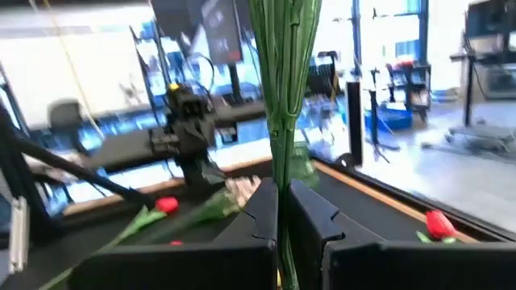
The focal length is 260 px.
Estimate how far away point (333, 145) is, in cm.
343.3
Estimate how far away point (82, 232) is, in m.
0.611
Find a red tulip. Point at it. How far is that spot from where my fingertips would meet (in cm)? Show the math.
Where the fingertips would meet: at (288, 190), depth ≈ 10.9 cm
Red tulip: at (441, 229), depth ≈ 41.7 cm
Forward = object depth - fingertip depth = 41.7 - 10.9 = 30.8 cm
Right of the fingertips ≈ 27.4 cm
Down from the fingertips ≈ 11.6 cm
Total distance = √(forward² + right² + down²) = √(30.8² + 27.4² + 11.6²) = 42.8 cm
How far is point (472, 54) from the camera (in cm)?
312.7
